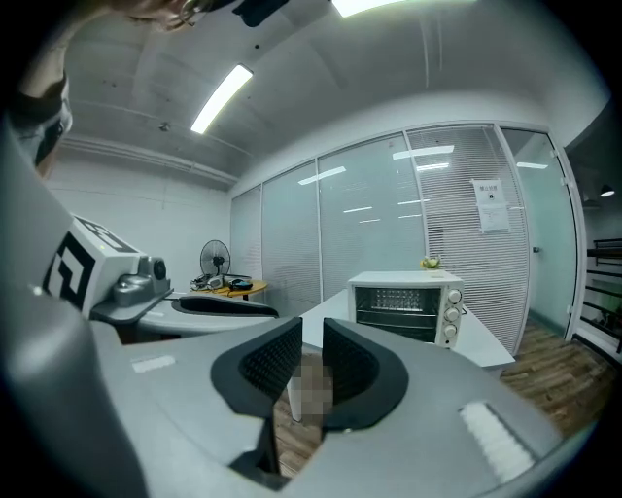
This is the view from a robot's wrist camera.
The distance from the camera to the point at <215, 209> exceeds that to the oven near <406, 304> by 7.1 ft.
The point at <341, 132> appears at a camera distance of 5.2 ft.
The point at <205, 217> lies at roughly 8.7 ft from the camera.
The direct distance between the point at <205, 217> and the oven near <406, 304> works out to 11.4 ft.
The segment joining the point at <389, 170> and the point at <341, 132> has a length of 2.8 ft.
